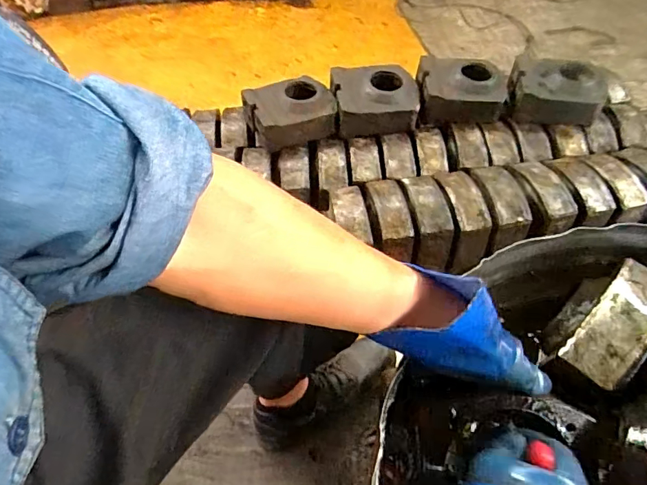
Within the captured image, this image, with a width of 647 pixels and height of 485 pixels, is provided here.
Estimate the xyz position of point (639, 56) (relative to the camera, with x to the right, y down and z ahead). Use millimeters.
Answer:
(1072, -632, 1563)

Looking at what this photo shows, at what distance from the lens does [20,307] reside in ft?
0.75

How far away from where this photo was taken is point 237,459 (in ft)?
2.50

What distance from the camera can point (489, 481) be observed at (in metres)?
0.32

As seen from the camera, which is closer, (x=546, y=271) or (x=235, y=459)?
(x=546, y=271)

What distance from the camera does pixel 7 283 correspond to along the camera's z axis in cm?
22.3

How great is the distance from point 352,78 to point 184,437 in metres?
0.87

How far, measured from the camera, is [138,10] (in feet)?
6.51

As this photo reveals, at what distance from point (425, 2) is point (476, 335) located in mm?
2018

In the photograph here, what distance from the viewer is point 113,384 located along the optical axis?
1.115 ft

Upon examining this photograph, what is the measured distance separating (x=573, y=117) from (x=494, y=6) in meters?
1.11

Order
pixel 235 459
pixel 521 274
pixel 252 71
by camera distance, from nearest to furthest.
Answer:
pixel 521 274 < pixel 235 459 < pixel 252 71

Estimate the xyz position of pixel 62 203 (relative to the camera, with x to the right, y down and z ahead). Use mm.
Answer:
(-123, -18, 218)

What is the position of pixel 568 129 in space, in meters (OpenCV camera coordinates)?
(0.552, -0.254, 1.039)

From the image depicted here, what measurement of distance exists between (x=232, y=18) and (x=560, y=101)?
1.41 metres

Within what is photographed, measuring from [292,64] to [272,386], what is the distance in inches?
49.84

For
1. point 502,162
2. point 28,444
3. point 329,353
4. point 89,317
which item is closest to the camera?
point 28,444

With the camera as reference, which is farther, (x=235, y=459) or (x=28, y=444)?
(x=235, y=459)

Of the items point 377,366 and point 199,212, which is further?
point 377,366

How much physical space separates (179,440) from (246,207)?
23.9cm

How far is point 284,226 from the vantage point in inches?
12.17

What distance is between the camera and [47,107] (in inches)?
8.46

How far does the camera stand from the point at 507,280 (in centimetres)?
57.3
